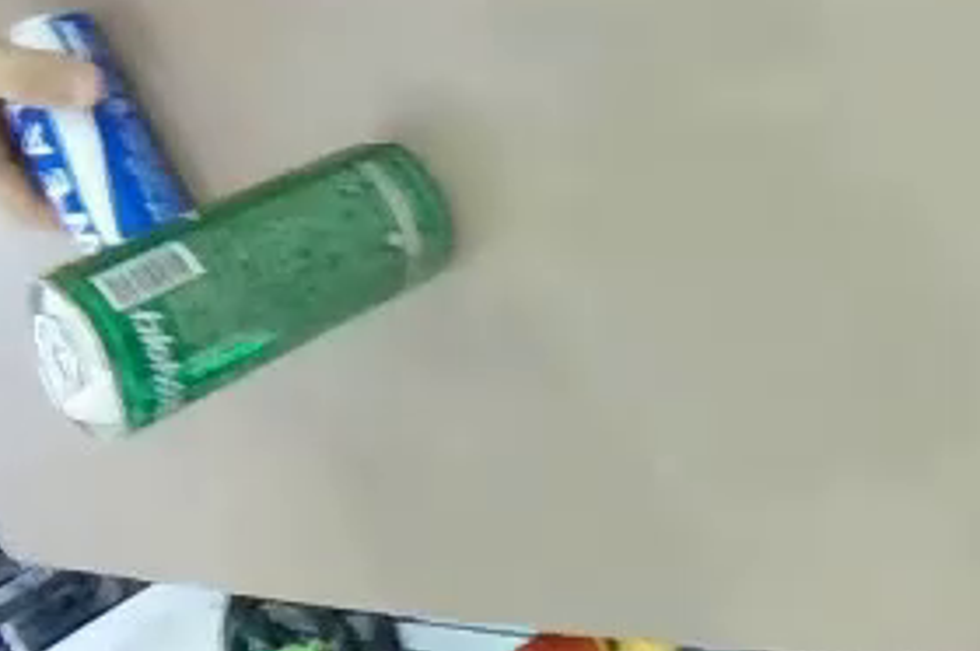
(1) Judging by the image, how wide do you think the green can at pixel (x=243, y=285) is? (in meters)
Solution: About 0.047 m.
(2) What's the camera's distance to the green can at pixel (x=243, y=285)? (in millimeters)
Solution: About 340 mm.
